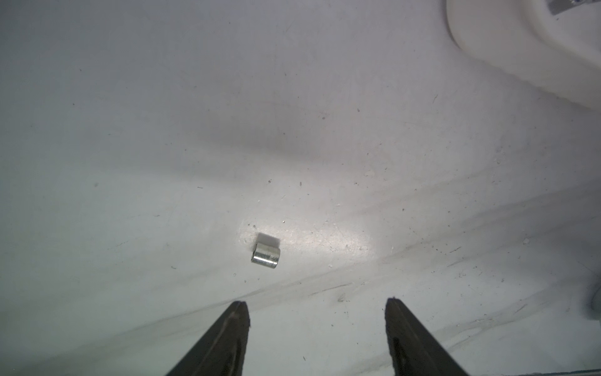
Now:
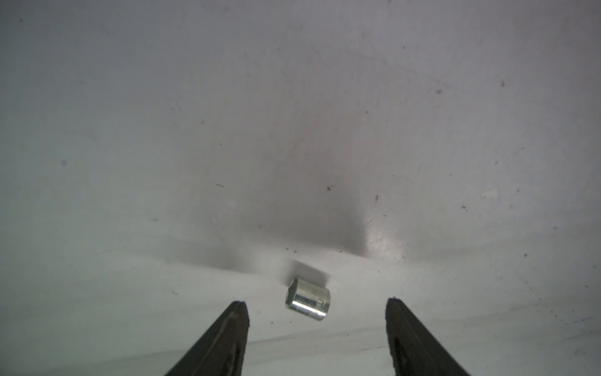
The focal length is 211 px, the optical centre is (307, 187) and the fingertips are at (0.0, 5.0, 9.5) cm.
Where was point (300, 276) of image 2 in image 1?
[259, 241]
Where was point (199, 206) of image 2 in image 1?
[186, 203]
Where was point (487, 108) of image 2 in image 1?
[353, 124]
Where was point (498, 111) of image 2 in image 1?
[360, 125]
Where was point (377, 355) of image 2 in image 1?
[324, 297]
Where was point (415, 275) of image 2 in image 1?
[336, 232]
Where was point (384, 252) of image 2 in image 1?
[313, 218]
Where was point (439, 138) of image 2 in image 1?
[329, 143]
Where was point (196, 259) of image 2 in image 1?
[187, 241]
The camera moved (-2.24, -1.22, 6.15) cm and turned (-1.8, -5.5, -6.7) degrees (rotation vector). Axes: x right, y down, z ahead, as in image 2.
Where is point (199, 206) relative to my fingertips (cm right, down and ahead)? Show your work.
Same point in image 1: (186, 203)
Lens distortion: small
With the camera's turn undone = (186, 203) rotated by (1.8, 5.5, 6.7) degrees = (211, 183)
Disparity in y = 183 − 206 = -23 px
Pixels from centre = 183 − 187 = -4 px
Depth = (focal length × move down − pixels from centre × move ahead) ÷ disparity = (211 × (-1.22) − (-4) × 6.15) ÷ (-23) = (-257.42 − (-24.6)) ÷ (-23) = -232.82 ÷ (-23) = 10.1 cm
Right of the camera = (x − centre x) × depth ÷ focal length = (199 − 307) × 10.1 ÷ 211 = -5.2 cm
Down from the camera = (y − centre y) × depth ÷ focal length = (206 − 187) × 10.1 ÷ 211 = 0.9 cm
Offset = (right, down, depth) − fingertips = (-5.2, 0.9, 10.1) − (0.0, 5.0, 9.5) = (-5.2, -4.1, 0.6) cm
If I closed now, would that point be between the fingertips? no
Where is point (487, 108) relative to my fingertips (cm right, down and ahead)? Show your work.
Same point in image 1: (353, 124)
Lens distortion: small
With the camera's turn undone = (353, 124) rotated by (1.8, 5.5, 6.7) degrees = (383, 122)
Disparity in x = 383 − 487 = -104 px
Pixels from centre = 383 − 307 = 76 px
Depth = (focal length × move right − pixels from centre × move ahead) ÷ disparity = (211 × (-2.24) − 76 × 6.15) ÷ (-104) = (-472.64 − 467.4) ÷ (-104) = -940.04 ÷ (-104) = 9.0 cm
Right of the camera ≈ 7.7 cm
Down from the camera ≈ -3.2 cm
Offset = (right, down, depth) − fingertips = (7.7, -3.2, 9.0) − (0.0, 5.0, 9.5) = (7.7, -8.2, -0.5) cm
If I closed now, would that point be between the fingertips? no
